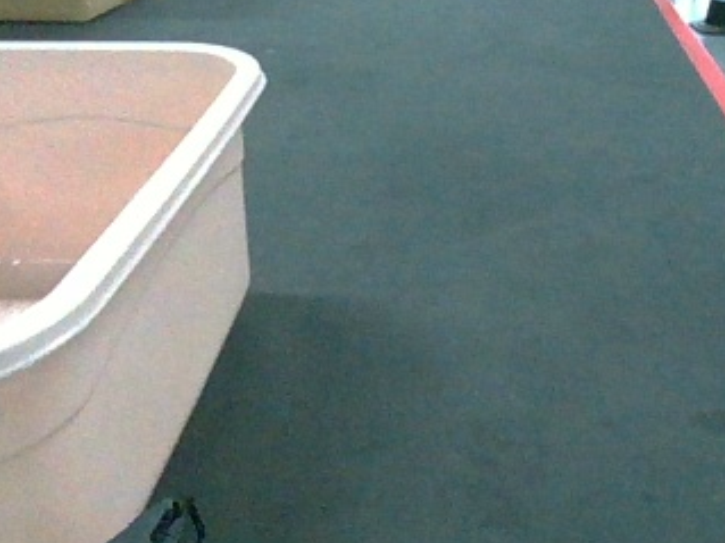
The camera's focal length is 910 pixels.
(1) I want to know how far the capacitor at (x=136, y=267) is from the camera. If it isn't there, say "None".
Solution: None
(2) Find out if the dark mat at (x=528, y=323) is farther than 0.3 meters from the camera
If it isn't there, say "None".
Solution: yes
(3) How far into the scene is the spot at pixel (x=596, y=310), counting from the camera?
Solution: Approximately 0.55 meters.
